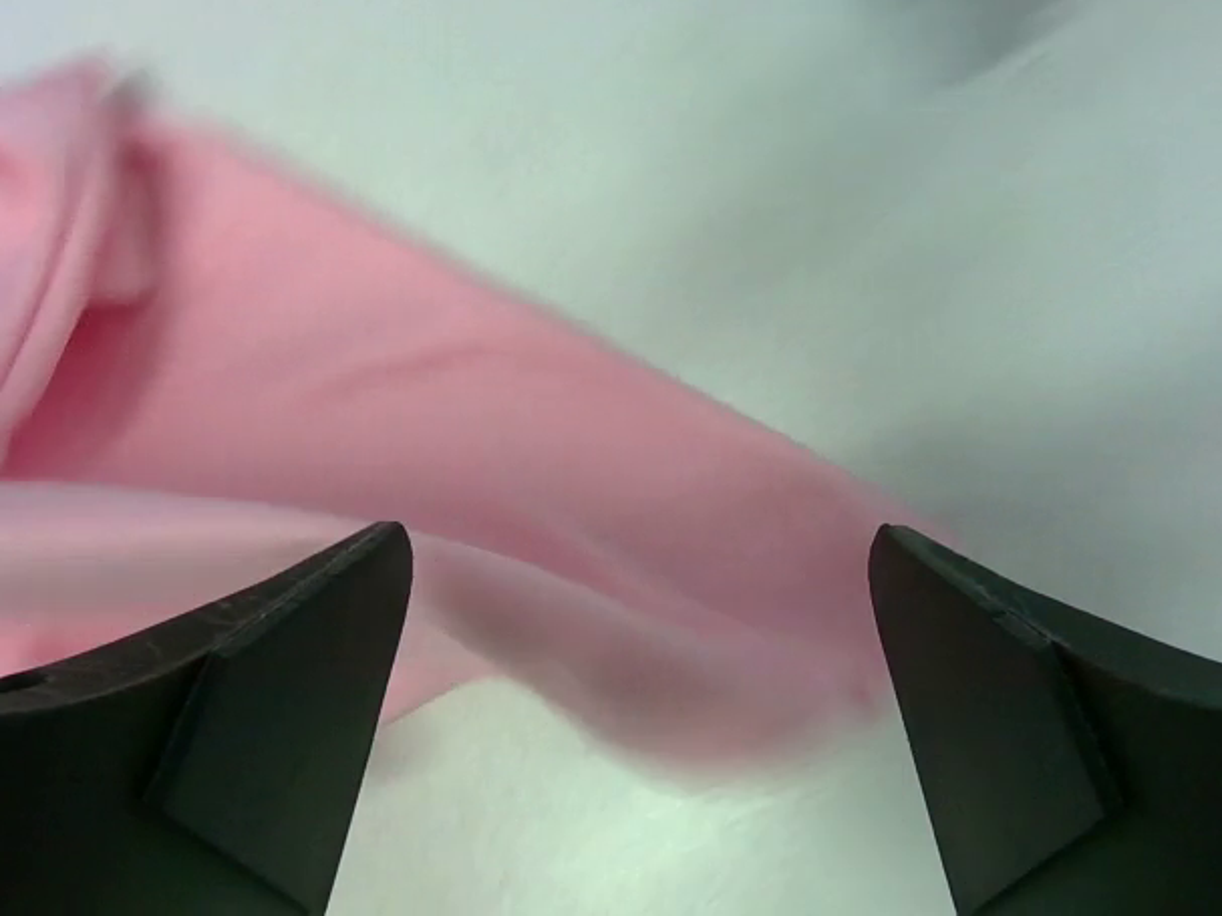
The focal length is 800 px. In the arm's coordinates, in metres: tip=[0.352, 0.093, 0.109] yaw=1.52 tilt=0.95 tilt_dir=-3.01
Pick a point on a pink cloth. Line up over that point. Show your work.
Pink cloth: at (248, 373)
Spot straight below the gripper: (703, 509)
Offset right in the image ≈ -0.158 m
Offset up in the image ≈ 0.044 m
Image right, in the arm's axes = (cos(yaw), sin(yaw)) = (cos(1.52), sin(1.52)) = (0.051, 0.999)
Image up, in the arm's axes = (-sin(yaw), cos(yaw)) = (-0.999, 0.051)
Move = offset right · image right + offset up · image up = -0.158 · (0.051, 0.999) + 0.044 · (-0.999, 0.051) = (-0.052, -0.156) m
Target = tip + move = (0.352, 0.093) + (-0.052, -0.156) = (0.300, -0.063) m
Length of the move = √((-0.052)² + (-0.156)²) = 0.164 m
Already lined up (within 0.02 m)? 0.164 ≥ 0.02, so no
